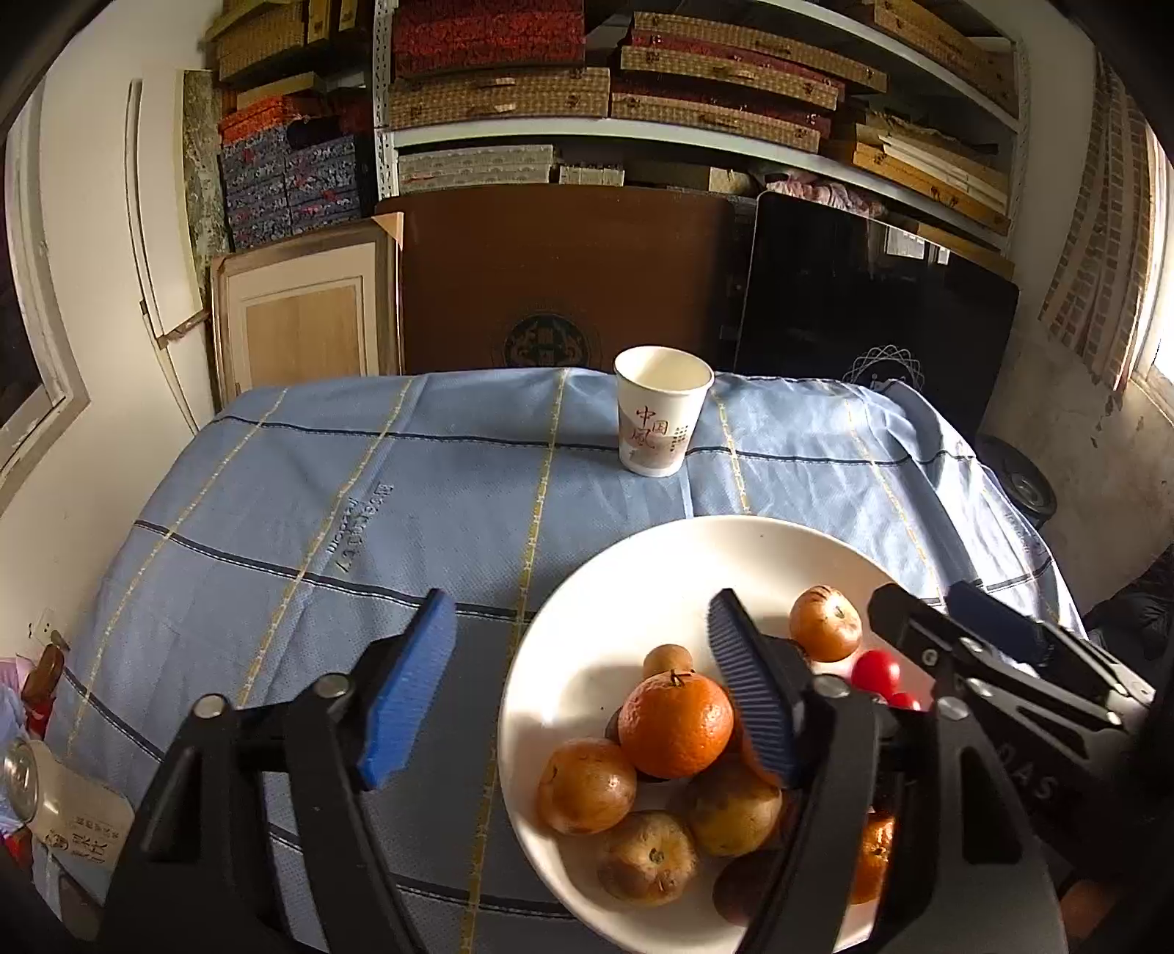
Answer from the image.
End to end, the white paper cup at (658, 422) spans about ten centimetres.
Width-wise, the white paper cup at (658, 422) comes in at six centimetres.
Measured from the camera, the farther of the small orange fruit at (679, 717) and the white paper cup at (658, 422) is the white paper cup.
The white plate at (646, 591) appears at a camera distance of twenty-five centimetres.
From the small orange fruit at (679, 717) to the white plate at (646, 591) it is eleven centimetres.
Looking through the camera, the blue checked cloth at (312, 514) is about thirty-one centimetres away.
